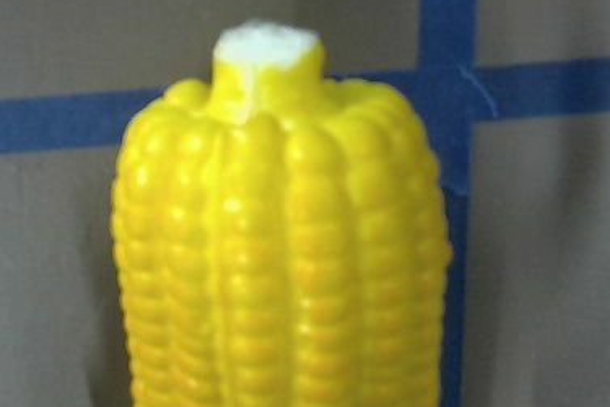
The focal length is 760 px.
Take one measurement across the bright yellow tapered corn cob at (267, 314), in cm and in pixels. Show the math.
Actual size ≈ 4.6 cm
Edges: (124, 314), (441, 314)
Apparent size = 441 - 124 = 317 px
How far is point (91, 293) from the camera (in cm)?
14.9
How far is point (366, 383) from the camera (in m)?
0.102
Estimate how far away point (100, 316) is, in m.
0.150
